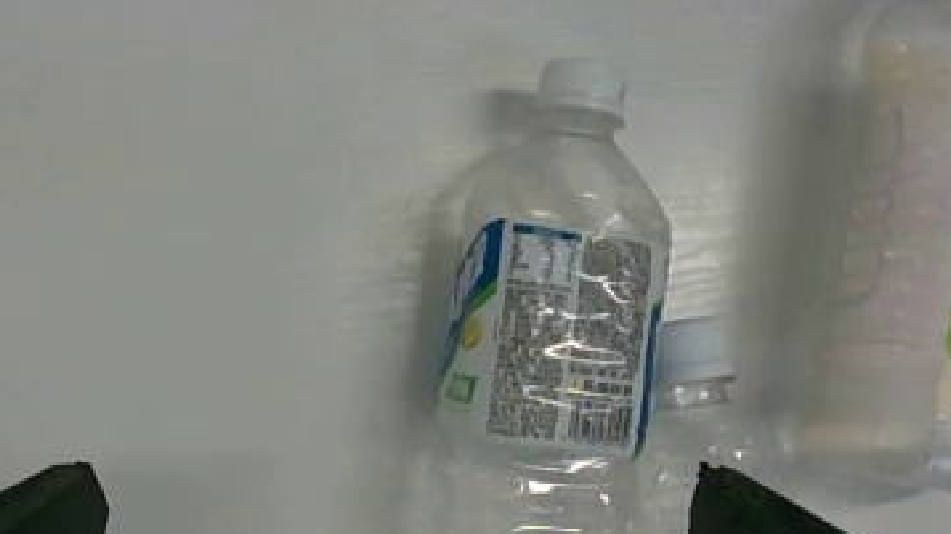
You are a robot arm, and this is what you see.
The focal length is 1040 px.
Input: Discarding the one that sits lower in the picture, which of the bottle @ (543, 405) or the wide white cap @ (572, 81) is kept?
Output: The wide white cap
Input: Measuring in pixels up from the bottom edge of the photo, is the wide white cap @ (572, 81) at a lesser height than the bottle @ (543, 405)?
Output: No
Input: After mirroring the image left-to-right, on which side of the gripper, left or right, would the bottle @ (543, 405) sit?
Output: Left
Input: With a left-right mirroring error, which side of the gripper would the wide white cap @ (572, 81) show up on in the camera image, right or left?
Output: Left
